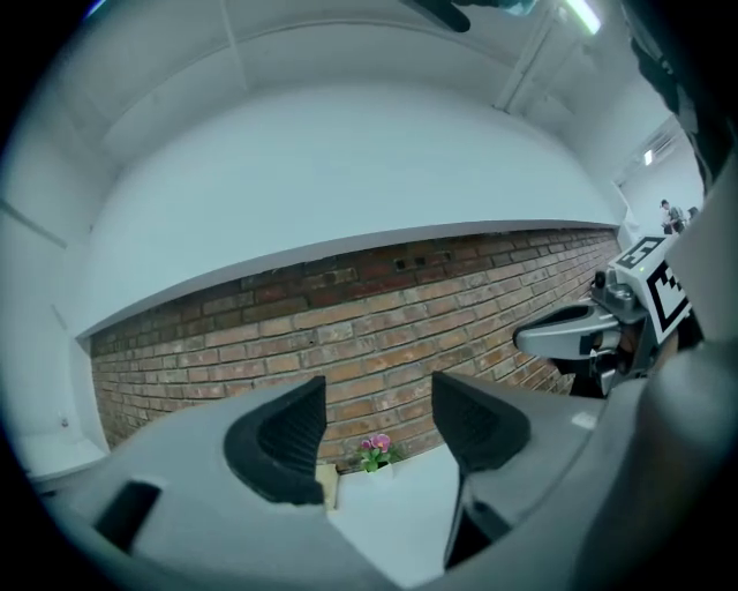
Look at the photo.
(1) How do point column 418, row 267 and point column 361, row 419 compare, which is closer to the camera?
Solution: Point column 361, row 419 is closer to the camera.
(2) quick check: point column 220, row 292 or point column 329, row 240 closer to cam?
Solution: Closer: point column 329, row 240
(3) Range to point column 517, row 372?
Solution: Its depth is about 52.7 cm.
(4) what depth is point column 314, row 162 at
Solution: About 51.0 cm.
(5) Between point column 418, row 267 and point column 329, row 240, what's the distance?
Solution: Roughly 31.8 cm.
